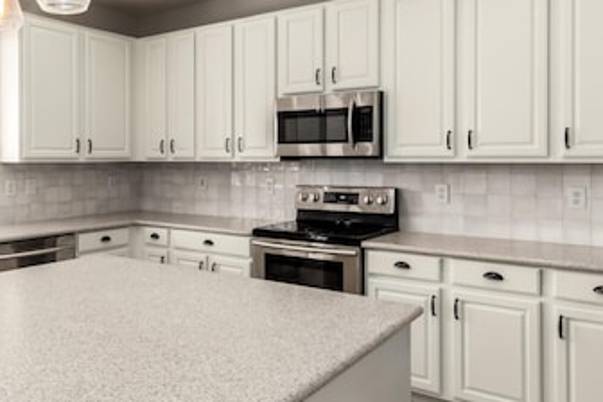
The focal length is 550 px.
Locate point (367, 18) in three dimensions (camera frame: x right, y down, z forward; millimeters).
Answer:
(388, -1131, 3428)

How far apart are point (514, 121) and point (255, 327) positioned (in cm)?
210

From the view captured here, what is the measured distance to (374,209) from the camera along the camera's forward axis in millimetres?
3725

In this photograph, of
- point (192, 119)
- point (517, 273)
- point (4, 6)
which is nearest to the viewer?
point (4, 6)

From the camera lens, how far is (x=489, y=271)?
2.94m

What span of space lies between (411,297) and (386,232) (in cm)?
53

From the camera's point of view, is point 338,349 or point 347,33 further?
point 347,33

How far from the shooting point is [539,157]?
119 inches

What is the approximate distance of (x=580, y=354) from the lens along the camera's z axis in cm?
278

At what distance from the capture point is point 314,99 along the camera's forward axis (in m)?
3.58

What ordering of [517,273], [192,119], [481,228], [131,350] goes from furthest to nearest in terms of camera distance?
[192,119] > [481,228] > [517,273] > [131,350]

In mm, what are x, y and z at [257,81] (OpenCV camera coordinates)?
(-325, -853, 3863)

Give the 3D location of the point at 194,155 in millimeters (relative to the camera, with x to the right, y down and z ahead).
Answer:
(-842, -360, 4197)

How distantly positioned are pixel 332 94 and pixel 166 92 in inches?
59.3

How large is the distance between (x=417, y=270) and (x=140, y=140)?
2.54m

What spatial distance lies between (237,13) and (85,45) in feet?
4.08

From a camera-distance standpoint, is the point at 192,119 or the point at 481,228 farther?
the point at 192,119

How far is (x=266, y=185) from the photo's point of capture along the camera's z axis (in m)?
4.29

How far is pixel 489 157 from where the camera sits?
125 inches

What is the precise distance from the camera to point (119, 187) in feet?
15.7

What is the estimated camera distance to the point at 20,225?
3809mm

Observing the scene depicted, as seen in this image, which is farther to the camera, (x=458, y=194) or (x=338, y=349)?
(x=458, y=194)

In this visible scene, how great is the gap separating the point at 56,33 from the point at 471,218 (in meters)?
3.09
